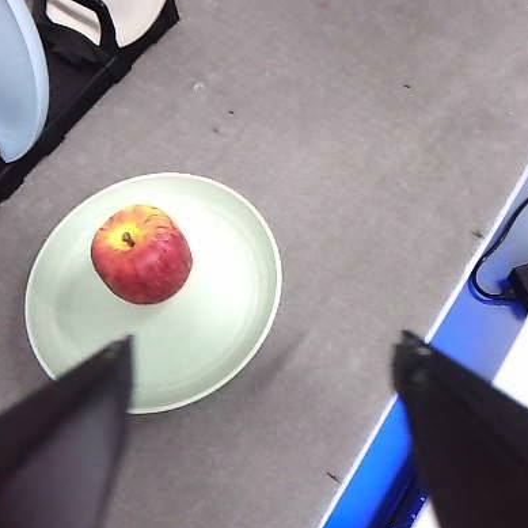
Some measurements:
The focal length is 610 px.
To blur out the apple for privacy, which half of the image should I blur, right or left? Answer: left
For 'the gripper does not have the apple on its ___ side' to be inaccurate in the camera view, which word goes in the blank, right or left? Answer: left
